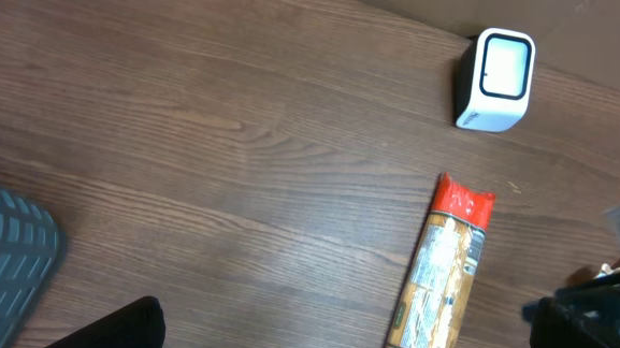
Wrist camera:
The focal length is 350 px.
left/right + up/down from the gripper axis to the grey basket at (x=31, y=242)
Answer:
Left by 11.7 in, down by 4.5 in.
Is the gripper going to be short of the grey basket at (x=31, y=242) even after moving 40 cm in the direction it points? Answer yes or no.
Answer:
No.
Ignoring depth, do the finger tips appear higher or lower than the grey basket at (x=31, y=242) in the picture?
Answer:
Lower.
